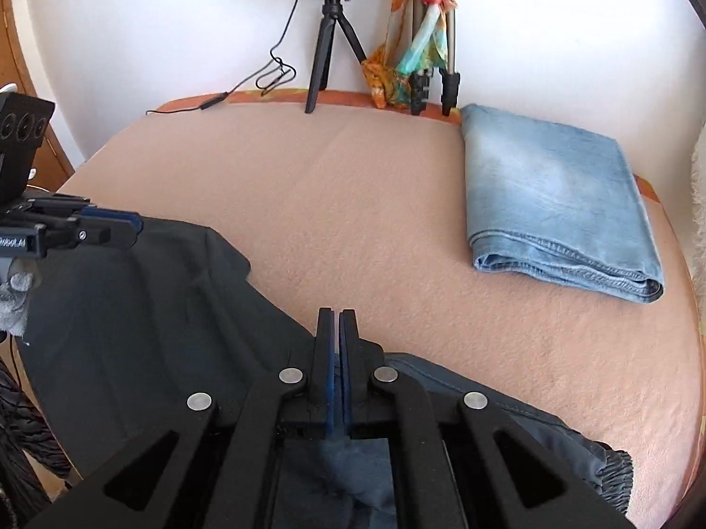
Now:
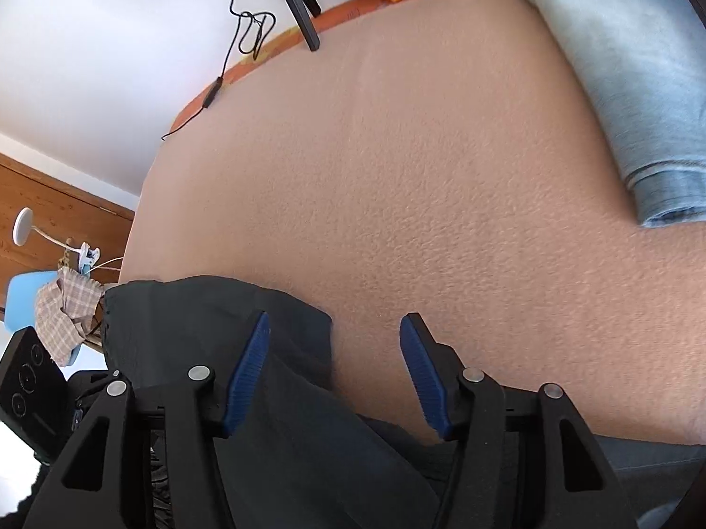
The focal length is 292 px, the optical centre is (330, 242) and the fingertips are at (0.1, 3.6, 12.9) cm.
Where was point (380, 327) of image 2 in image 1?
[286, 278]
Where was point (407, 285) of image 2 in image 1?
[312, 259]
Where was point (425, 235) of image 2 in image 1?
[333, 236]
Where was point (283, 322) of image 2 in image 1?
[224, 253]
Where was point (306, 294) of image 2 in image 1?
[240, 248]
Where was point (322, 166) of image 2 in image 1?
[277, 184]
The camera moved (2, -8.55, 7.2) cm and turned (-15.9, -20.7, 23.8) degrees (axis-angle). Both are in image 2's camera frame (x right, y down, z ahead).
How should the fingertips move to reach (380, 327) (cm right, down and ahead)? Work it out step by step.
Match in image 1: (286, 278)
Lens distortion: small
Without the rotation = (286, 278) rotated by (15.9, 20.7, -23.8) degrees = (392, 191)
Disparity in y = 191 - 327 = -136 px
Pixels from centre = 191 - 242 = -51 px
Depth = (focal length * move down - pixels from centre * move ahead) / disparity = (292 * (-8.55) - (-51) * 7.2) / (-136) = (-2496.6 - (-367.2)) / (-136) = -2129.4 / (-136) = 15.7 cm
Right of the camera ~ 2.8 cm
Down from the camera ~ 4.7 cm
Offset = (right, down, depth) - fingertips = (2.8, 4.7, 15.7) - (0.1, 3.6, 12.9) = (2.7, 1.1, 2.8) cm
Would closing now pinch that exact spot? no
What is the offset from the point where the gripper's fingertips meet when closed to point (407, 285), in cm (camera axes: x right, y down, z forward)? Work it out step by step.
Match in image 1: (312, 259)
Lens distortion: small
Without the rotation = (312, 259) rotated by (15.9, 20.7, -23.8) degrees = (410, 161)
Disparity in y = 161 - 285 = -124 px
Pixels from centre = 161 - 242 = -81 px
Depth = (focal length * move down - pixels from centre * move ahead) / disparity = (292 * (-8.55) - (-81) * 7.2) / (-124) = (-2496.6 - (-583.2)) / (-124) = -1913.4 / (-124) = 15.4 cm
Right of the camera ~ 4.3 cm
Down from the camera ~ 2.3 cm
Offset = (right, down, depth) - fingertips = (4.3, 2.3, 15.4) - (0.1, 3.6, 12.9) = (4.2, -1.3, 2.5) cm
Would closing now pinch that exact spot? no
